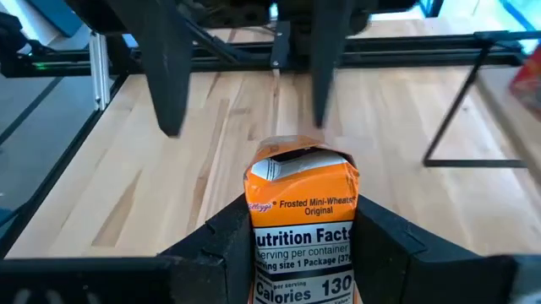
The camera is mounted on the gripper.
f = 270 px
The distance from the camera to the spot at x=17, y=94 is 197.1 centimetres.
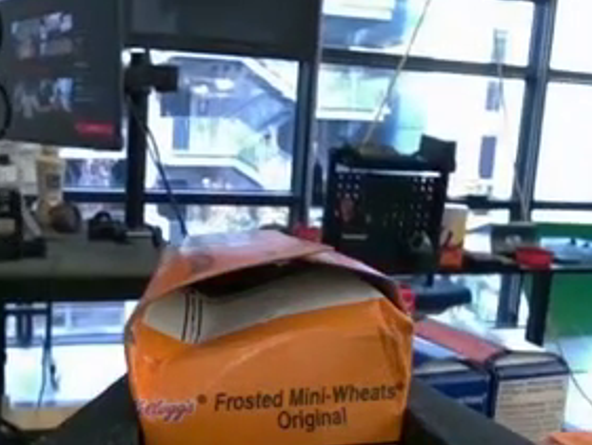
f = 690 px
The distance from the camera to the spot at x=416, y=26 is 396.1 centimetres.
